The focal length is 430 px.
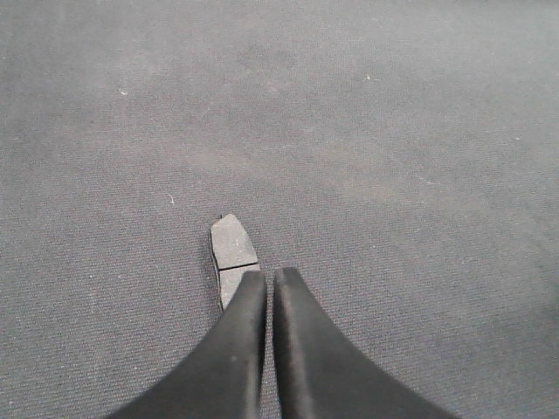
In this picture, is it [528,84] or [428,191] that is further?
[528,84]

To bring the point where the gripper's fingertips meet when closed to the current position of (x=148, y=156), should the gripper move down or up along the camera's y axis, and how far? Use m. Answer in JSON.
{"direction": "up", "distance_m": 0.061}

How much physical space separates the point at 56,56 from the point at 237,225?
28.4cm

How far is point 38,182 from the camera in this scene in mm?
373

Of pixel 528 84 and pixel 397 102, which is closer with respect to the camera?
pixel 397 102

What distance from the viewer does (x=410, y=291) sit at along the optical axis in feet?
1.144

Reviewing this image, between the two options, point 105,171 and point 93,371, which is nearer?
point 93,371

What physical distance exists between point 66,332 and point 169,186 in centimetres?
14.4

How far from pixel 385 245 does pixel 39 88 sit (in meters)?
0.368

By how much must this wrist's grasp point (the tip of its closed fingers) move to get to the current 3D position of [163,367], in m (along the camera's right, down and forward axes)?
(-0.072, 0.091, 0.171)

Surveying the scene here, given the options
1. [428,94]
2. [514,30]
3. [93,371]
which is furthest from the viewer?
[514,30]

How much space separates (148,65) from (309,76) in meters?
0.186

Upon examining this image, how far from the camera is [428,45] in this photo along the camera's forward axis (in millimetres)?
586

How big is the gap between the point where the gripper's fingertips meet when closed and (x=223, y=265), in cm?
21.7

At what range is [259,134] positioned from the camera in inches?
17.49

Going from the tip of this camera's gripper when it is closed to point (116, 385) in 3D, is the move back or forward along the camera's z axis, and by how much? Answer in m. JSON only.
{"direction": "forward", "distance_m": 0.161}

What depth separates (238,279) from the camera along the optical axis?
32.6 cm

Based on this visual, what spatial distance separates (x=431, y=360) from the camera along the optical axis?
0.315 metres

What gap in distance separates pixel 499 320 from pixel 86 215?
347 millimetres

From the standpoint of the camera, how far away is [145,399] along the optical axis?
6.5 centimetres

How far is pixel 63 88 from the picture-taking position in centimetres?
43.8

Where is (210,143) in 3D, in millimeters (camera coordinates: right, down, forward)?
(-60, -46, 427)

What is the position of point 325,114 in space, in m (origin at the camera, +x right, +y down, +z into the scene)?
(0.060, -0.083, 0.477)

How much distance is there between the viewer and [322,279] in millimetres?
347

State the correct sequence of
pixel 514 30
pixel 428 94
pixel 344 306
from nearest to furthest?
pixel 344 306, pixel 428 94, pixel 514 30

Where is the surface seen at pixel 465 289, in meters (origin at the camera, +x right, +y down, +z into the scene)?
(0.160, 0.083, 0.358)

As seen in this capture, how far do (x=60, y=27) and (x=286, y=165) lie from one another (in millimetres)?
306
